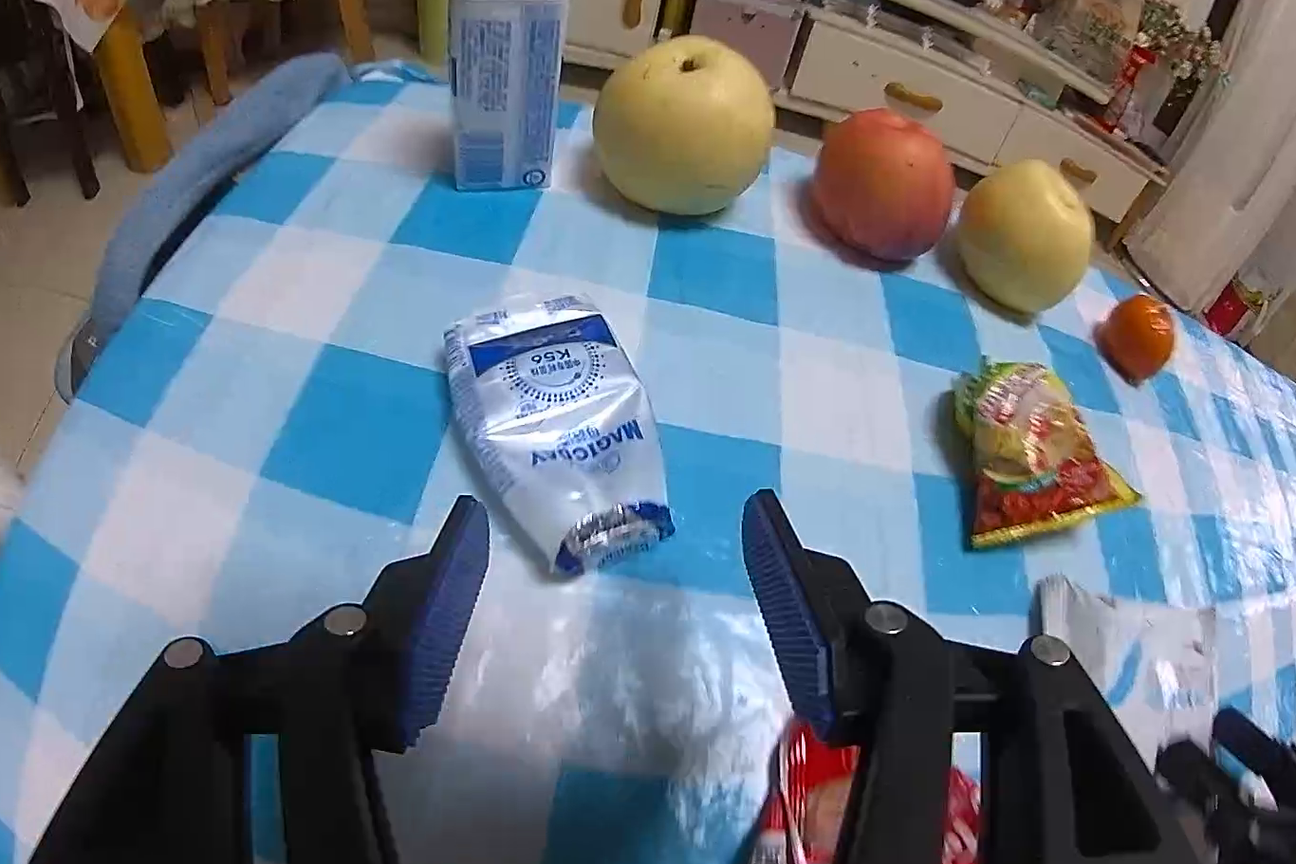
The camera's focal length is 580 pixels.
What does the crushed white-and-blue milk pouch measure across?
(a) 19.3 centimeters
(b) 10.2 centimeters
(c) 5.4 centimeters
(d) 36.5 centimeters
c
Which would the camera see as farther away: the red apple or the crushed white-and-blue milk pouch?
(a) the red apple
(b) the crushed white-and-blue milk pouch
a
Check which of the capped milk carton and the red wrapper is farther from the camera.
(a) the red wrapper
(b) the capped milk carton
b
